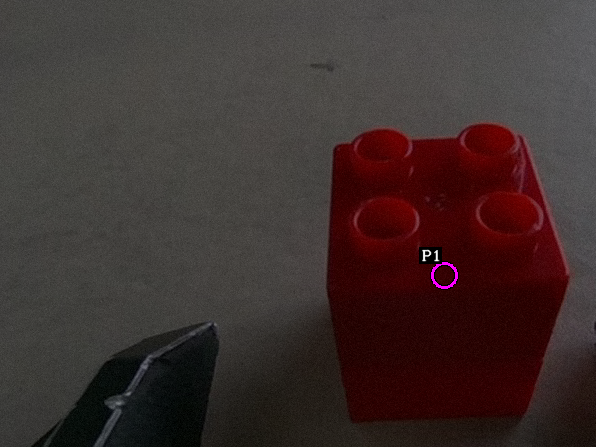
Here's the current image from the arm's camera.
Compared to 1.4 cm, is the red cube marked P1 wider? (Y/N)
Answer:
Y.
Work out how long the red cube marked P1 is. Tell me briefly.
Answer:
It's about 4.8 cm long.
